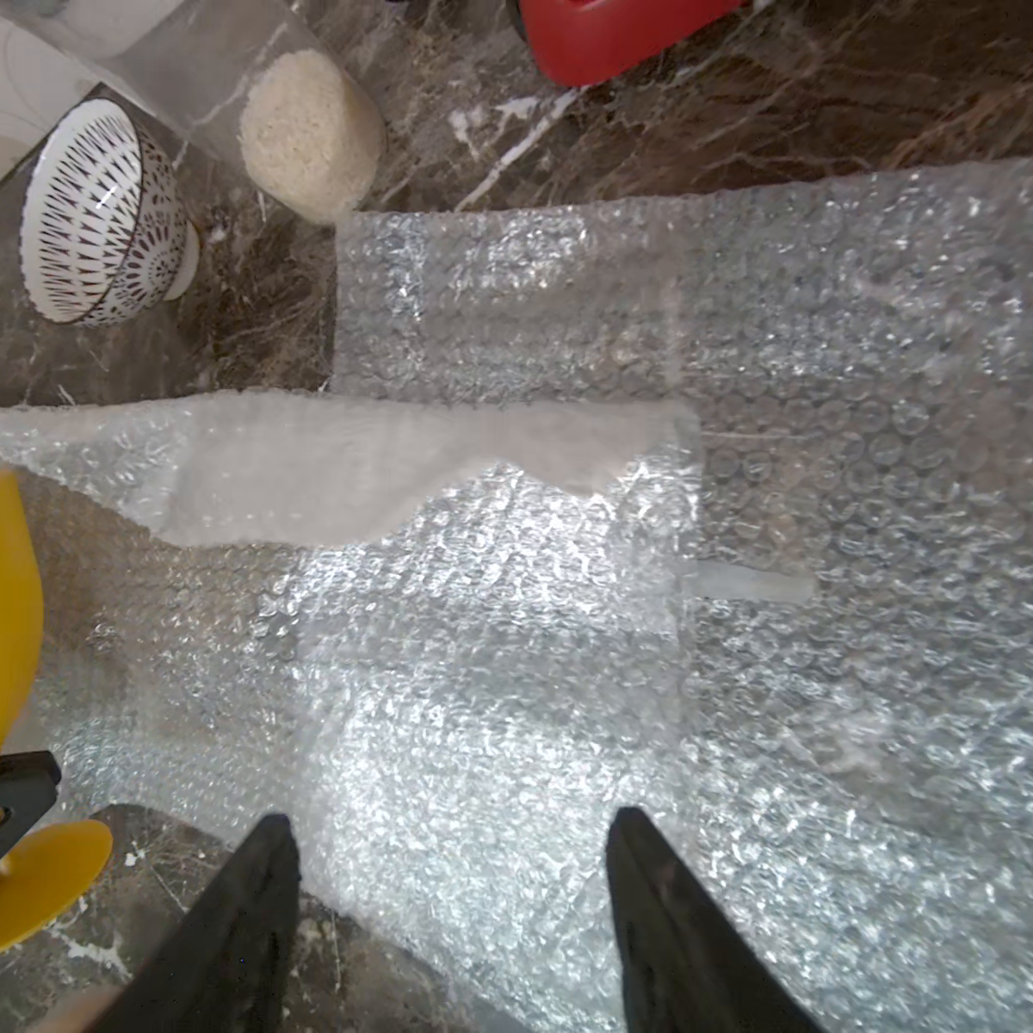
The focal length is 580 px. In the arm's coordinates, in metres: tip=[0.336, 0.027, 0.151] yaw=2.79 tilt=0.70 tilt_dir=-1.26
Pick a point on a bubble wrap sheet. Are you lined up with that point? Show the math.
Bubble wrap sheet: pixel (790, 536)
Spot straight below the gripper: (625, 683)
Gap right in the picture ~ 0.055 m
Gap up in the picture ~ 0.051 m
Picture right, in the arm's axes = (cos(yaw), sin(yaw)) = (cos(2.79), sin(2.79)) = (-0.939, 0.344)
Picture up, in the arm's axes = (-sin(yaw), cos(yaw)) = (-0.344, -0.939)
Move = gap right * picture right + gap up * picture up = 0.055 * (-0.939, 0.344) + 0.051 * (-0.344, -0.939) = (-0.069, -0.029) m
New position = tip + move = (0.336, 0.027) + (-0.069, -0.029) = (0.267, -0.002) m
Distance to move = sqrt((-0.069)**2 + (-0.029)**2) = 0.075 m
Lined up (within 0.02 m)? 0.075 >= 0.02, so no
